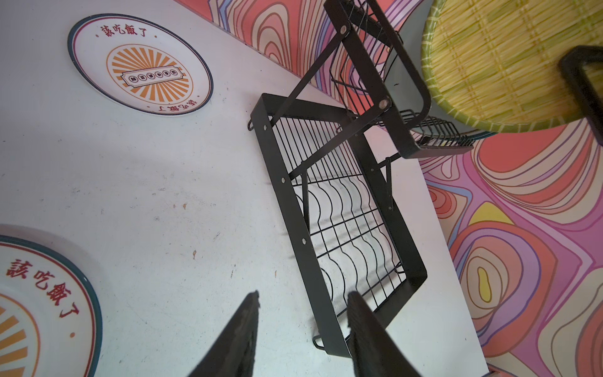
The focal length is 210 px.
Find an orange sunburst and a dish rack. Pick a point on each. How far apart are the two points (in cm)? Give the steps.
Orange sunburst: pixel (128, 58), depth: about 32.6 cm
Dish rack: pixel (355, 248), depth: about 44.4 cm
Offset across the image: about 48.8 cm
Depth offset = 44.4 - 32.6 = 11.8 cm
Straight-line distance = sqrt(offset across the image^2 + depth offset^2) = sqrt(48.8^2 + 11.8^2) = 50.2 cm
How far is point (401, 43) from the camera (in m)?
0.196
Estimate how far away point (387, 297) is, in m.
0.436
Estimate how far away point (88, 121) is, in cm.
26.8
